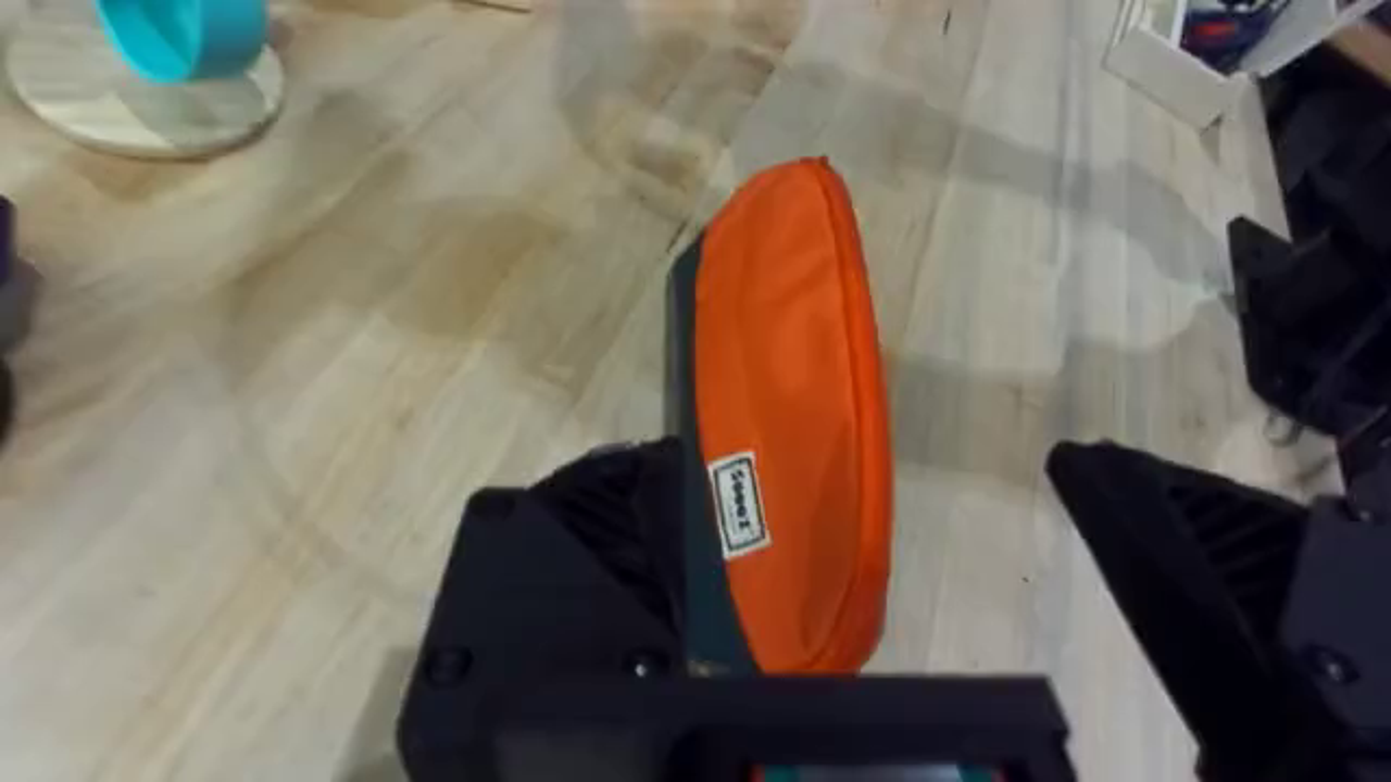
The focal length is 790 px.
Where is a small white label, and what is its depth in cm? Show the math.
Position in the image: (740, 505)
Edge pixels: (730, 456), (747, 552)
Size in pixels = sqrt((747 - 730)^2 + (552 - 456)^2) = 97 px
Real size: about 3.6 cm
Depth = focal length * real size / size in pixels = 790 * 3.6 / 97 = 29.3 cm
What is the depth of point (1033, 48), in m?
0.695
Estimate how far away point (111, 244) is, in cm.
30.7
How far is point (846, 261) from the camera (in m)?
0.295
